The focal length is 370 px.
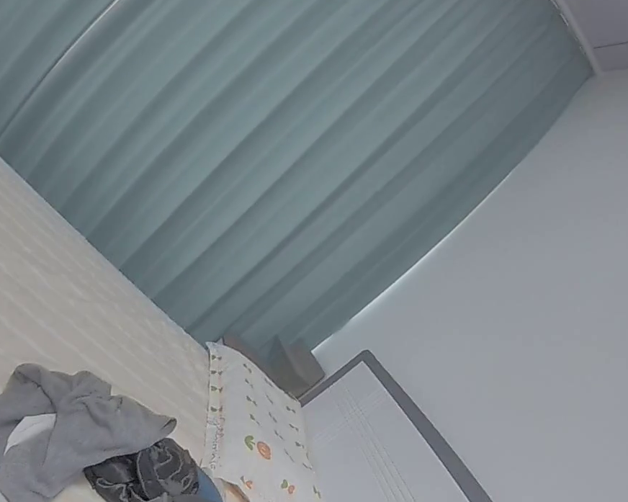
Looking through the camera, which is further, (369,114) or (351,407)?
(369,114)

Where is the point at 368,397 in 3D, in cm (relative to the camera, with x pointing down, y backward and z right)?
(49.4, -127.5, 20.8)

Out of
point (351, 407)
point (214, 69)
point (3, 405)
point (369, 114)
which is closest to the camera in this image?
point (3, 405)

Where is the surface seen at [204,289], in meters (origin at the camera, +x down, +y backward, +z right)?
(0.165, -1.582, -0.468)

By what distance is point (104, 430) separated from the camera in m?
0.39

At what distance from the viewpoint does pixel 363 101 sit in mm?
1626

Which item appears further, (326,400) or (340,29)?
(340,29)

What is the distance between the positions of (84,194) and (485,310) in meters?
1.59

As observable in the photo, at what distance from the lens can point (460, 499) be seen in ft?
2.60

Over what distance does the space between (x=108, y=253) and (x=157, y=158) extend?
1.510 ft

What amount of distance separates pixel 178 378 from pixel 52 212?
700mm

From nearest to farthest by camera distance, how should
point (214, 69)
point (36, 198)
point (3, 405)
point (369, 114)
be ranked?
point (3, 405) → point (36, 198) → point (214, 69) → point (369, 114)

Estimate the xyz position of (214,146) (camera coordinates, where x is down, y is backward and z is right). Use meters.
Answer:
(-0.431, -1.481, -0.378)

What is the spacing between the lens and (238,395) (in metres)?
1.00

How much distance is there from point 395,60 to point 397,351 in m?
1.20

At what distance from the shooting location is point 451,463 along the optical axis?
2.937 feet

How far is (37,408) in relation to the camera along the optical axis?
14.73 inches

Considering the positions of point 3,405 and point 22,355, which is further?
point 22,355

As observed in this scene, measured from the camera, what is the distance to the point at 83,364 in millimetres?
604

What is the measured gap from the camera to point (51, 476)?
0.30 metres

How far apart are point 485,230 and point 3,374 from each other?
178.1 centimetres

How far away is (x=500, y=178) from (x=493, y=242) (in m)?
0.48

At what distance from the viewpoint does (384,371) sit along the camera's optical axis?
134.7cm
